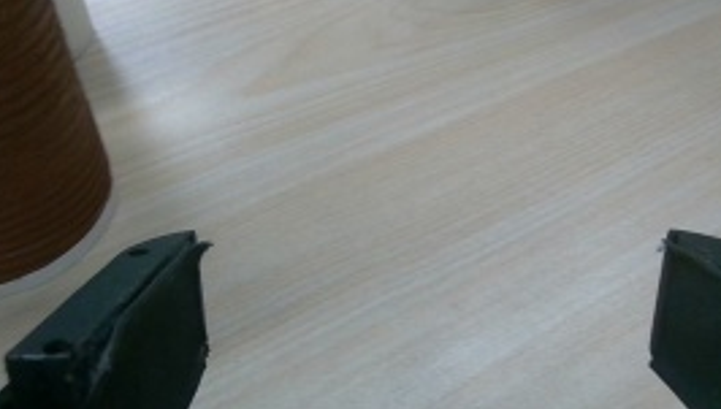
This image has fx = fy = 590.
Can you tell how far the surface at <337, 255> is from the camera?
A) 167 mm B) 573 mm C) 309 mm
A
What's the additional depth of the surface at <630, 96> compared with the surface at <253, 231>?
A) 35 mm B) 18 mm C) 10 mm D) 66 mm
A
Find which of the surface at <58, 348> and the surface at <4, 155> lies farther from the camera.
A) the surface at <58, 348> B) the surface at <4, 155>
B
